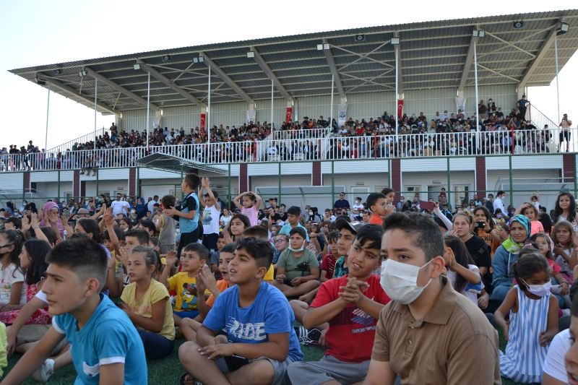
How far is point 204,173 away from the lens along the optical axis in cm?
1875

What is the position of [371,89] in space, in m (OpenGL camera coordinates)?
(4.43, 5.58, -25.31)

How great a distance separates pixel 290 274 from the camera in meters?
6.55

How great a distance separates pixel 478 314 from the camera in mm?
1992

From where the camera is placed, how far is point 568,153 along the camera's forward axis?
1370cm

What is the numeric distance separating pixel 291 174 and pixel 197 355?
14.8 m

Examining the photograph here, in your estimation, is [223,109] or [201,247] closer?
[201,247]

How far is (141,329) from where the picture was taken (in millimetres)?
4414

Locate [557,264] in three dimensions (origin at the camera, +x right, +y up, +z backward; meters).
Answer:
(3.33, -0.89, -5.82)

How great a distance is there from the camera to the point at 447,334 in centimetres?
198

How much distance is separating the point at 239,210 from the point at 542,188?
29.6 ft

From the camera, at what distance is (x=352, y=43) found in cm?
1939

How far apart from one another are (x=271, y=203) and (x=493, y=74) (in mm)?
14772

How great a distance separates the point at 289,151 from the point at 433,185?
6.09 meters

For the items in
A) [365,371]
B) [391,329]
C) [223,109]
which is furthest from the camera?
[223,109]

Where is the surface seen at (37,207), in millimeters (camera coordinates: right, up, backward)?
(-10298, -621, -19172)

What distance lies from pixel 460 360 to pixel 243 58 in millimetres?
20337

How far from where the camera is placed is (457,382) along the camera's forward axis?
74.5 inches

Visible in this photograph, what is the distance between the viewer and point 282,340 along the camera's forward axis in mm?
3422

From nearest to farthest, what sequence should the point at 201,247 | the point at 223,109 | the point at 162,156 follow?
the point at 201,247 < the point at 162,156 < the point at 223,109

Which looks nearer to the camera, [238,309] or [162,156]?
[238,309]

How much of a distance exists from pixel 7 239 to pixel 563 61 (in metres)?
23.5
